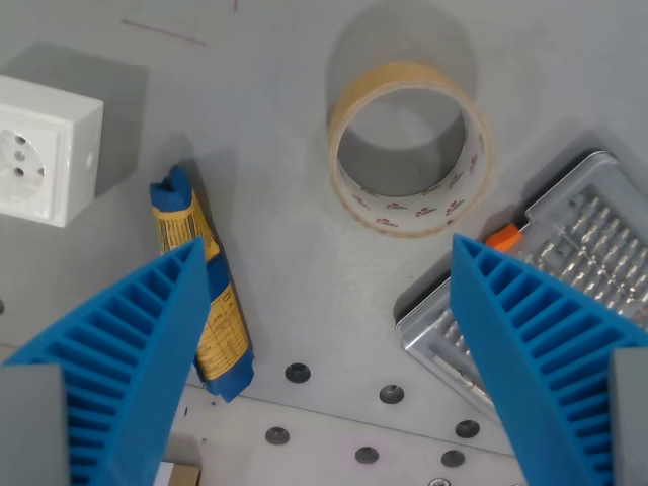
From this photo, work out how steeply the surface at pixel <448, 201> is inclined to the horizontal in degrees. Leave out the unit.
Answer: 89
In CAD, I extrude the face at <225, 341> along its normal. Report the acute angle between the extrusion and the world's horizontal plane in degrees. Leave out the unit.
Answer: 38
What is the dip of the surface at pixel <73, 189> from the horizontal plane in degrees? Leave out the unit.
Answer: 87
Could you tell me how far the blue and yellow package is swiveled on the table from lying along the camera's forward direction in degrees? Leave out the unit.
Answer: 12
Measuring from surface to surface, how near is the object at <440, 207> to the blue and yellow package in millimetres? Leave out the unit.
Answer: 79
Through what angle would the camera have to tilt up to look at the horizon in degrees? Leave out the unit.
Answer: 65
